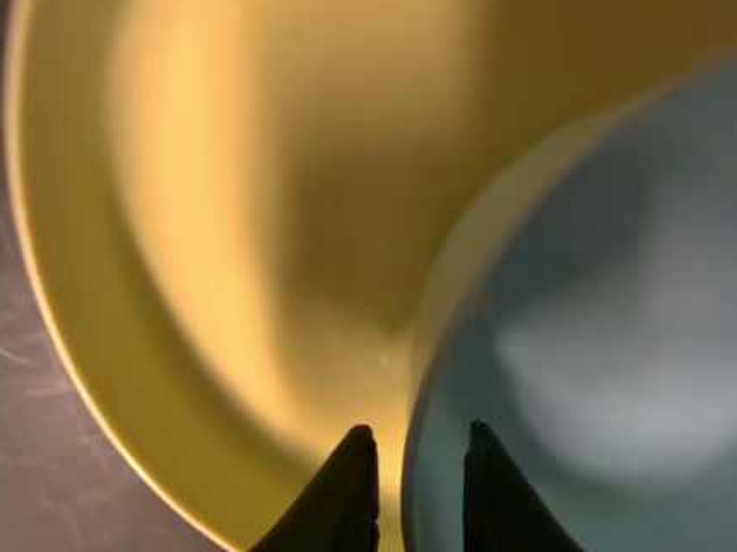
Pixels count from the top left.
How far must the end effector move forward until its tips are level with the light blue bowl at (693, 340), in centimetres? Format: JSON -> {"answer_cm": 4.1}
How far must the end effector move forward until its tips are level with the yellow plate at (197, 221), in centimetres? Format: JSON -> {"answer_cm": 2.9}
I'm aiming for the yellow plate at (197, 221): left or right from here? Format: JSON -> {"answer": "left"}
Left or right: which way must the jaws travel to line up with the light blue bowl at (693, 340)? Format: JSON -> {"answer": "right"}
